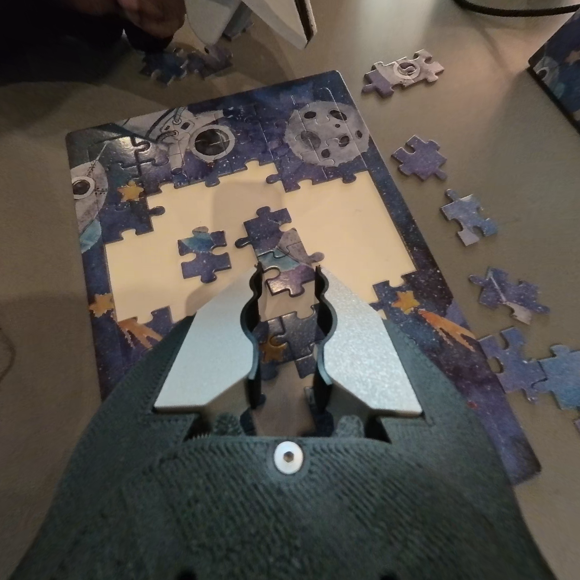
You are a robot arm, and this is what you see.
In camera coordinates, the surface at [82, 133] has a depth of 0.182 metres.
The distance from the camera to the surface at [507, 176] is 0.177 metres.
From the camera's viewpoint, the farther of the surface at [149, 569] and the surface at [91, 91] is the surface at [91, 91].
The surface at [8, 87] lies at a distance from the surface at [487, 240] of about 0.377 metres.
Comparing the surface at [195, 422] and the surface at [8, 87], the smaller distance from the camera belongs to the surface at [195, 422].
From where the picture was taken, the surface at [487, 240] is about 0.165 metres away.
